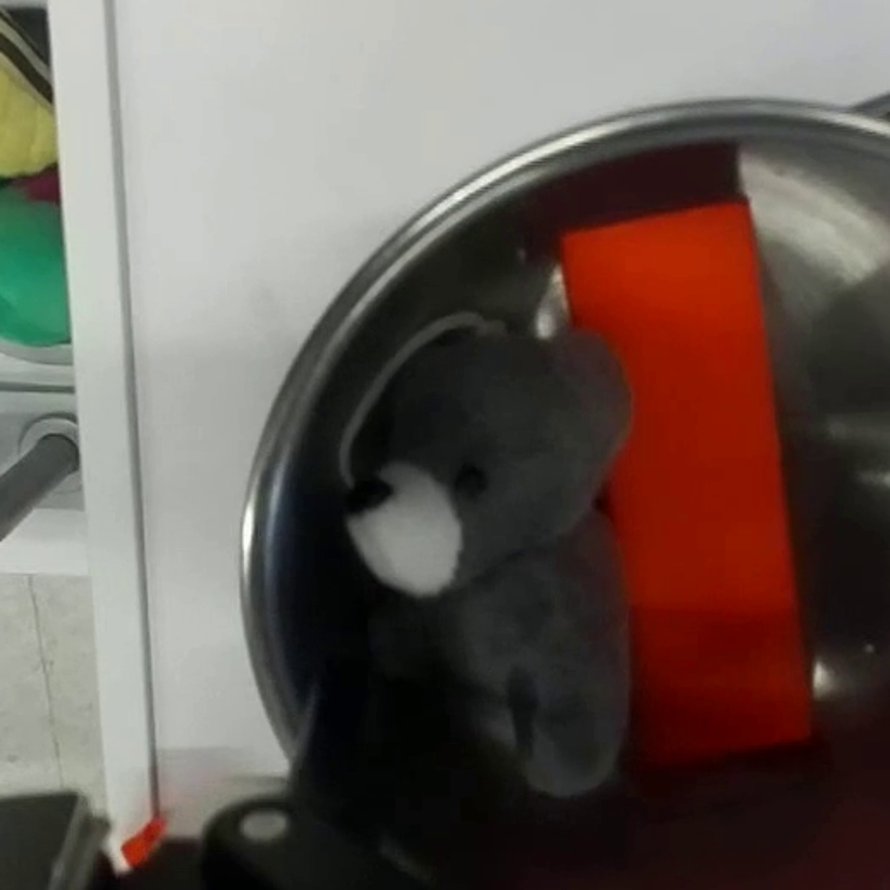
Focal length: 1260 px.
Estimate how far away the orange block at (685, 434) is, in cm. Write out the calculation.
Physical span ≈ 8.4 cm
Opposite edges: (653, 215), (731, 751)
Span in the image = sqrt((731 - 653)^2 + (751 - 215)^2) = 542 px
Depth = focal length * physical span / span in the image = 1260 * 8.4 / 542 = 19.5 cm
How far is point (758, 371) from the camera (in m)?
0.185
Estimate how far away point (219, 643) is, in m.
0.224
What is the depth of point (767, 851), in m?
0.188
